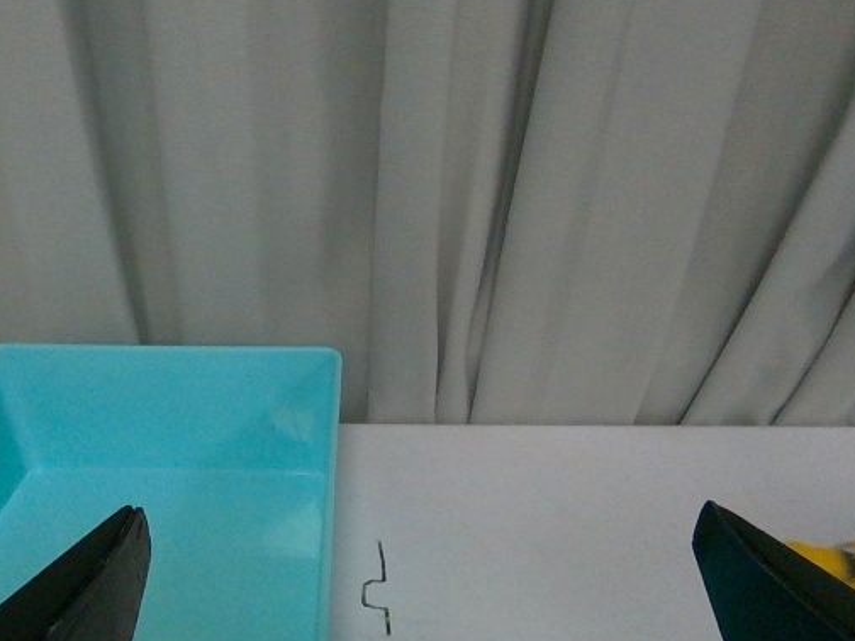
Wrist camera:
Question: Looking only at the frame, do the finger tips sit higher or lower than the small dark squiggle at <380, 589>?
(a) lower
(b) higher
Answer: (b)

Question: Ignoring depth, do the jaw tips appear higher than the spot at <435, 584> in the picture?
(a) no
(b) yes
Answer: (b)

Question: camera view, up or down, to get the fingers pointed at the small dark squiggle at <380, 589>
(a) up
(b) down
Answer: (b)

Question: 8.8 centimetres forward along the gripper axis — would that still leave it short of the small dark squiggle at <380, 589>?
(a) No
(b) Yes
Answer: (b)

